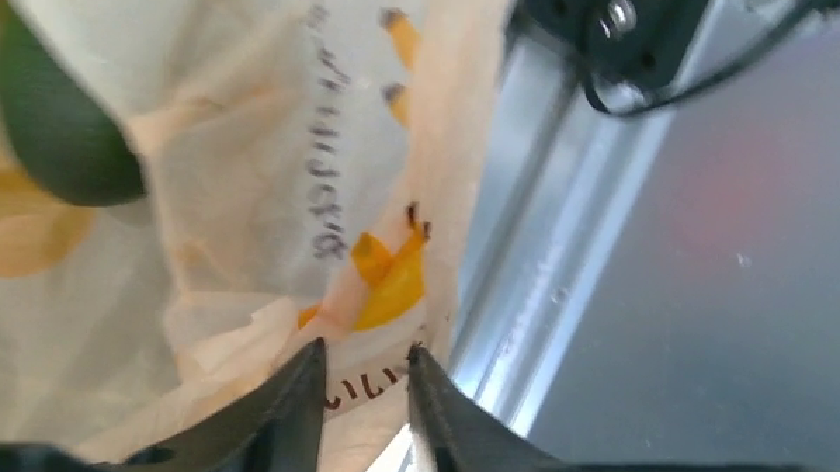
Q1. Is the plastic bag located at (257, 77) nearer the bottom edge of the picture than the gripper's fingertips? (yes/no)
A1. No.

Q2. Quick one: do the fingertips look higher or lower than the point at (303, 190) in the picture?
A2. Lower.

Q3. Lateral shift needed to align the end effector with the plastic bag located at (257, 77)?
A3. Left by 3.6cm.

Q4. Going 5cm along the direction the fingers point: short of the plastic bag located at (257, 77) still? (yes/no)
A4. Yes.

